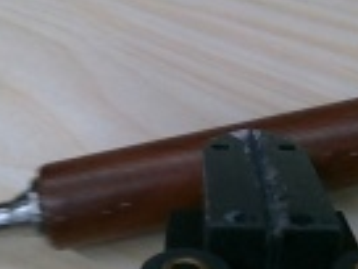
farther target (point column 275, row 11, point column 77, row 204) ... point column 275, row 11
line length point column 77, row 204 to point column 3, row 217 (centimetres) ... 1.9
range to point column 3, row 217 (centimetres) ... 12.0
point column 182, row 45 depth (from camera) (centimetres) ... 14.9
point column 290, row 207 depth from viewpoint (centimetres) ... 7.7
